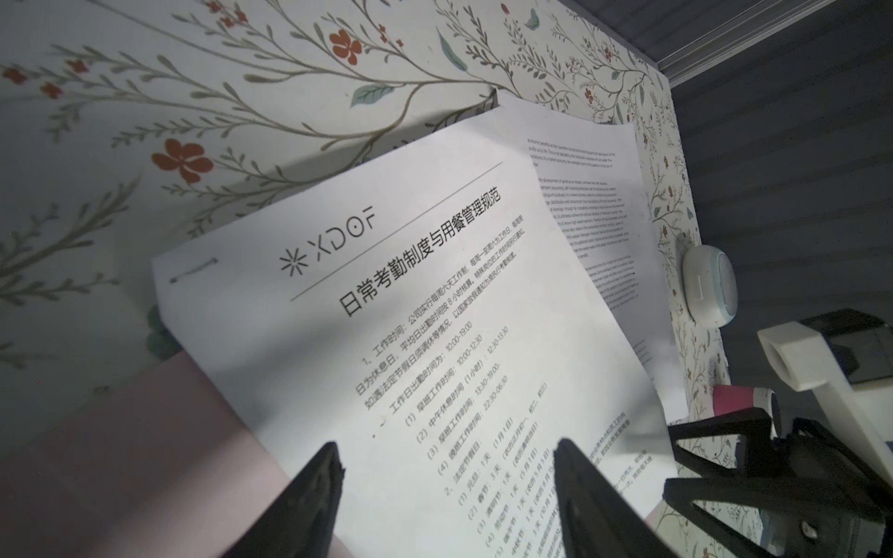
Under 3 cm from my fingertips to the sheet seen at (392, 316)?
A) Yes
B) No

B) No

